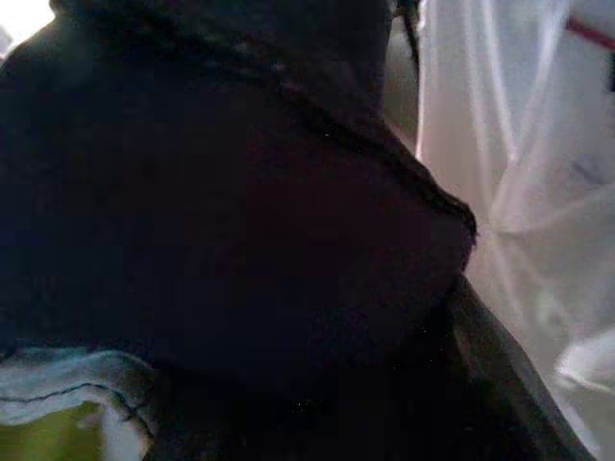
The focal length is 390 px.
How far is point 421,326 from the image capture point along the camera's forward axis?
6.5cm

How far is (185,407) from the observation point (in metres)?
0.061

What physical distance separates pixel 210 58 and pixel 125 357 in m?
0.051

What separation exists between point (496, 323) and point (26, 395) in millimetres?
83

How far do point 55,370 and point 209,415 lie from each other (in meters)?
0.031

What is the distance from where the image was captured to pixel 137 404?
0.216 ft

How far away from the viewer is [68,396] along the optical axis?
0.071 metres

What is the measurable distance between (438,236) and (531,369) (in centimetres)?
2.5

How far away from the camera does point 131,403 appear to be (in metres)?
0.067

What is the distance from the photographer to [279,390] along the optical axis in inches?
2.43

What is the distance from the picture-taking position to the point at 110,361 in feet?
0.221

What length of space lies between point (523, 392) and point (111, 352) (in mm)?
66

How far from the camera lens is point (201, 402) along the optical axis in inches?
2.41

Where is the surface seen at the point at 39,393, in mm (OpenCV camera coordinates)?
(-49, 30, 70)

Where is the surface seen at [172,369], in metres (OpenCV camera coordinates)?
(-0.022, 0.023, 0.062)

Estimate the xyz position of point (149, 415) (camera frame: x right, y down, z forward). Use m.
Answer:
(-0.026, 0.031, 0.064)

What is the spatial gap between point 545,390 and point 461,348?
0.014m

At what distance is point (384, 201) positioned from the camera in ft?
0.204
